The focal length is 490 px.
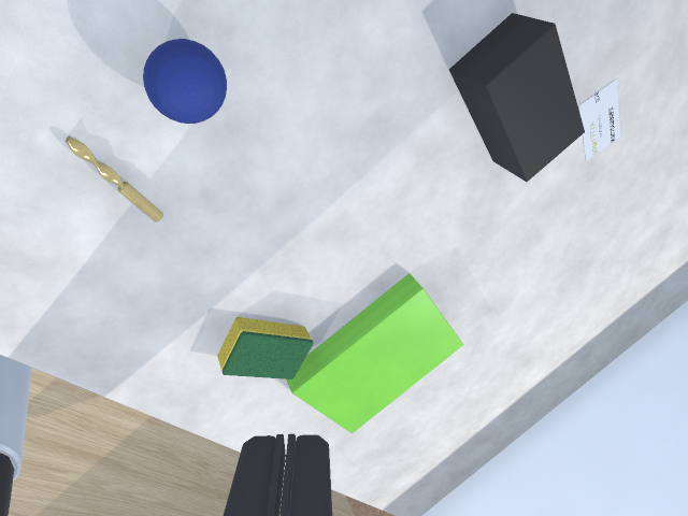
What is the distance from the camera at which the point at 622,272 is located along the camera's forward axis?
80.5cm

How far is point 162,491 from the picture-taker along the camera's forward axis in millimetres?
1682

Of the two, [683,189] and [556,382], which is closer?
[683,189]

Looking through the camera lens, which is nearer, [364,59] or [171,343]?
[364,59]

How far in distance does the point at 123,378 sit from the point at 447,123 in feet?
1.394

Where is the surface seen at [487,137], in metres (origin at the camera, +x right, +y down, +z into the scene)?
(0.149, -0.126, 0.506)

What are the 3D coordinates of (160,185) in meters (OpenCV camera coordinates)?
(-0.154, -0.061, 0.408)

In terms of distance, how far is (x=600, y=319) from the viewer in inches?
33.99

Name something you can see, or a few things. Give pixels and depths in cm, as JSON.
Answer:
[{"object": "card", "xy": [600, 119], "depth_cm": 58.3}, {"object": "ball", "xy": [185, 81], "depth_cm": 32.0}, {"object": "box", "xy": [520, 95], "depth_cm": 44.0}, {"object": "sponge", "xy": [263, 348], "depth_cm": 51.9}]

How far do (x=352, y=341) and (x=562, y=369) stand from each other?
0.533 metres

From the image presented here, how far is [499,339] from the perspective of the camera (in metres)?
0.760

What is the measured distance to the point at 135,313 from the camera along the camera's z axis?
0.466m

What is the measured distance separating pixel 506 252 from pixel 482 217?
0.085 meters

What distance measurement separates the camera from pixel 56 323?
1.436 feet

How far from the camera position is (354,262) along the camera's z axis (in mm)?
546

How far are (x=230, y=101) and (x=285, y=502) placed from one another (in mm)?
369

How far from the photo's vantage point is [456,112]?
492mm

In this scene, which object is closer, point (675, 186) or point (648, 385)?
point (675, 186)
